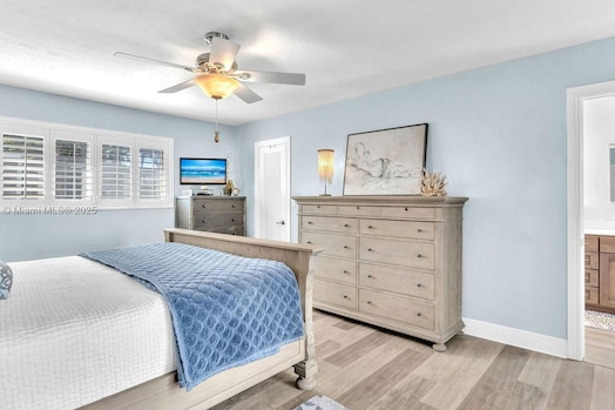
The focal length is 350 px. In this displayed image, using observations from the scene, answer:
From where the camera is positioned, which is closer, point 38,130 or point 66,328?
point 66,328

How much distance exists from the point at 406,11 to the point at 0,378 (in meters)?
2.78

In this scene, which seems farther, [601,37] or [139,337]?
[601,37]

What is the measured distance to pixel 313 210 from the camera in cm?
394

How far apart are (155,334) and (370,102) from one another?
3337mm

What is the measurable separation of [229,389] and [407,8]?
8.45ft

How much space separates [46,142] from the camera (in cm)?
420

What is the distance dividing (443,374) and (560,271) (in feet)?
4.30

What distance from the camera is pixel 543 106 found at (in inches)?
113

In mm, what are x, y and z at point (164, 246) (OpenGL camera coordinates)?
(-1337, -389, -3349)

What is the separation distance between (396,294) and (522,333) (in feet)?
3.67

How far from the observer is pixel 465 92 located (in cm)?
333

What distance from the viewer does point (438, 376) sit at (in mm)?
2484

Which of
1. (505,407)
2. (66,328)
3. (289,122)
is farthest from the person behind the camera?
(289,122)

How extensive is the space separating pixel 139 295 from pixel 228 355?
565 millimetres

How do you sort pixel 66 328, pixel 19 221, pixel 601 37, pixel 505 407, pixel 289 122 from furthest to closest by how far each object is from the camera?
pixel 289 122, pixel 19 221, pixel 601 37, pixel 505 407, pixel 66 328

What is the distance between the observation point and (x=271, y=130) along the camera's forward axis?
5.34m

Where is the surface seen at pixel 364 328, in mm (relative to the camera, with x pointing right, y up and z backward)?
(568, -1223, -3427)

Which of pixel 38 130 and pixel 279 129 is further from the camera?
pixel 279 129

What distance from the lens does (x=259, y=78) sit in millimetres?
2704

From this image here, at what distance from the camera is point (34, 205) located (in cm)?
413

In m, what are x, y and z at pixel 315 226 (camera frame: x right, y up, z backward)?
(0.09, -0.24, -3.92)

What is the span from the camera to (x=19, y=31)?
265 cm
